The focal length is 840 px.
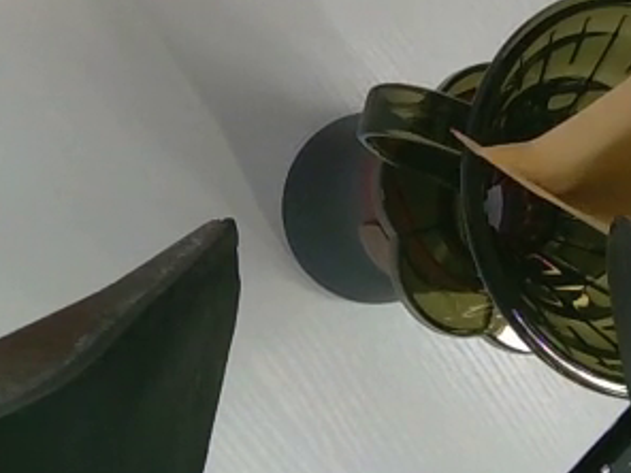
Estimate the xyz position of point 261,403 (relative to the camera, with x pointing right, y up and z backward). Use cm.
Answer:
(-2.3, -7.3, -38.9)

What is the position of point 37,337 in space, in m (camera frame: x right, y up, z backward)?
(-0.031, -0.011, -0.100)

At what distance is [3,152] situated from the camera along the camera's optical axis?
0.36 m

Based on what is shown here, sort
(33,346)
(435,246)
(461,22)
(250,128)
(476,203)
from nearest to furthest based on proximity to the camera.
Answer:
1. (33,346)
2. (476,203)
3. (435,246)
4. (250,128)
5. (461,22)

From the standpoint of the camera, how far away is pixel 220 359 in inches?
5.64

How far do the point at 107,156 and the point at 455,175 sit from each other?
20.8cm

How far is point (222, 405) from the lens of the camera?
1.259 ft

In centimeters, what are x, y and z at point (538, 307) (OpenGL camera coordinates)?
(5.3, -1.7, -19.7)

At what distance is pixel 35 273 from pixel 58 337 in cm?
27.9

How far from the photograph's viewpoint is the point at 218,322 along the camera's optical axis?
5.58 inches

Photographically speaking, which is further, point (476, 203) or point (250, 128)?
point (250, 128)

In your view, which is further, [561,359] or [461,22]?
[461,22]

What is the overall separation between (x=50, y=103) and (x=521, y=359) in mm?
254

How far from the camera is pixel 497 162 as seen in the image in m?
0.19

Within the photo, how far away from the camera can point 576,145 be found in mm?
200

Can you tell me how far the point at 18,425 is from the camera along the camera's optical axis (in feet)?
0.25

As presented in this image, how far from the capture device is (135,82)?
0.38 meters

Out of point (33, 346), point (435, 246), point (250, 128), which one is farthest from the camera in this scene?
point (250, 128)

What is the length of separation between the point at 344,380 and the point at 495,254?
215mm

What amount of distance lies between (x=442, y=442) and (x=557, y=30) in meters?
0.26

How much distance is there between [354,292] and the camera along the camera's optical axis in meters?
0.39

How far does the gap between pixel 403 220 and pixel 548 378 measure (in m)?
0.22
